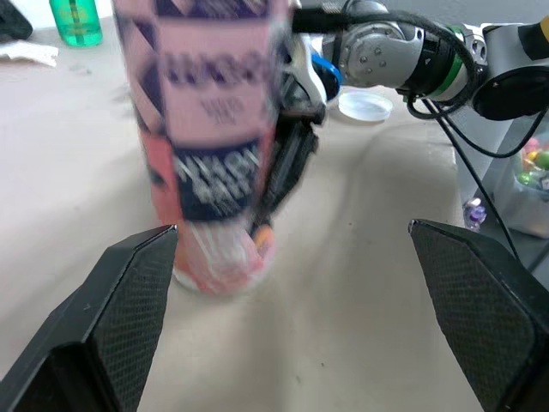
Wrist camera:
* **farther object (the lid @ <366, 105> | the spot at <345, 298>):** lid @ <366, 105>
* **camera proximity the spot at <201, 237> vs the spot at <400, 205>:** spot at <201, 237>
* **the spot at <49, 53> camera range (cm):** 54.9
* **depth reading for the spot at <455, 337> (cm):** 7.9
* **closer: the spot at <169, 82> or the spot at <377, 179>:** spot at <169, 82>
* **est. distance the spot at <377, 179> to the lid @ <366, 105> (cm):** 18.6
